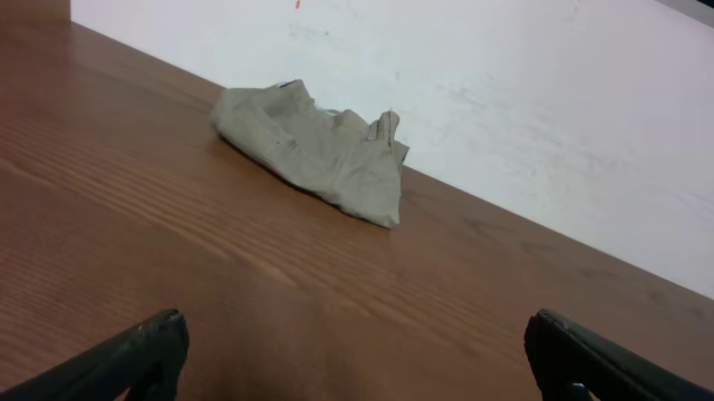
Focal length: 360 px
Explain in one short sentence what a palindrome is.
A palindrome is a word or phrase that reads the same forwards and backwards.
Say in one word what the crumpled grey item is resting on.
Table
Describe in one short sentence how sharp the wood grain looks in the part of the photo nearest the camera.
The wood grain nearest the camera looks soft and blurry.
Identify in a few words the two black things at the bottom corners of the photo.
The gripper's fingers
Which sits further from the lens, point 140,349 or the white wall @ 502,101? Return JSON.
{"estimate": "white wall @ 502,101"}
